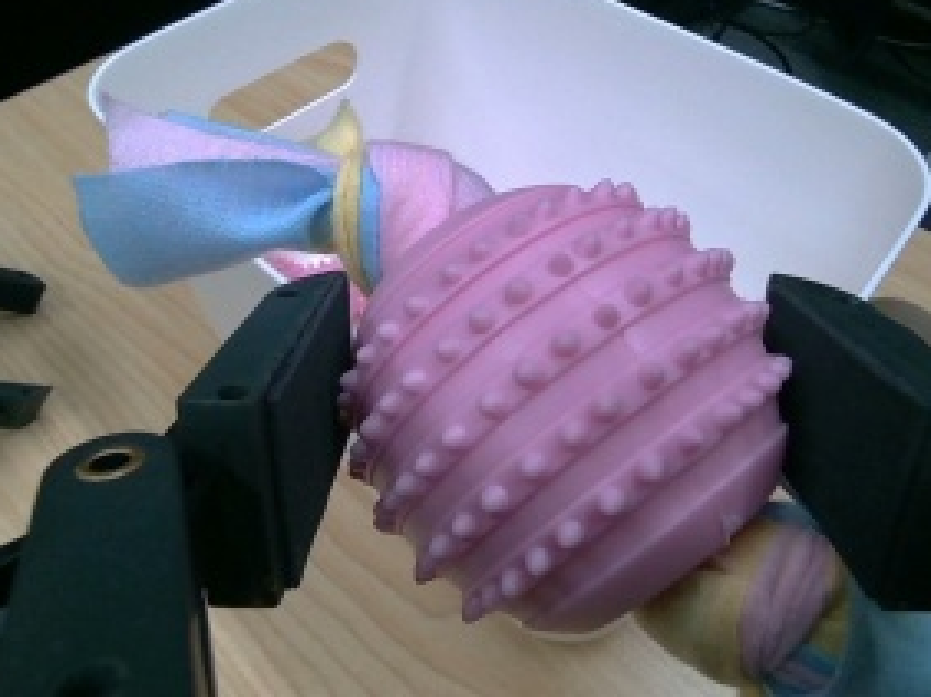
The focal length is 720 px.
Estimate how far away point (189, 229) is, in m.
0.09
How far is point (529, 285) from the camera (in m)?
0.08
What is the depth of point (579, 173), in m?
0.36
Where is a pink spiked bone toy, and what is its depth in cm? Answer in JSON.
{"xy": [562, 381], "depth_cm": 7.3}
